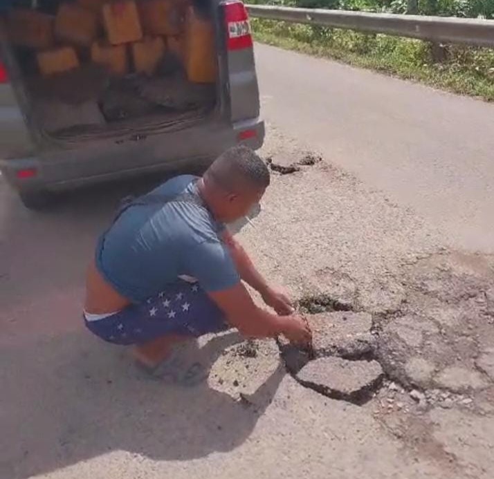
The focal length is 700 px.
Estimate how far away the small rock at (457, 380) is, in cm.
282.4
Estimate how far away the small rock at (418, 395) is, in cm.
278.1
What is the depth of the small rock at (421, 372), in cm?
288.3
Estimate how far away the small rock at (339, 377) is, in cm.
288.5
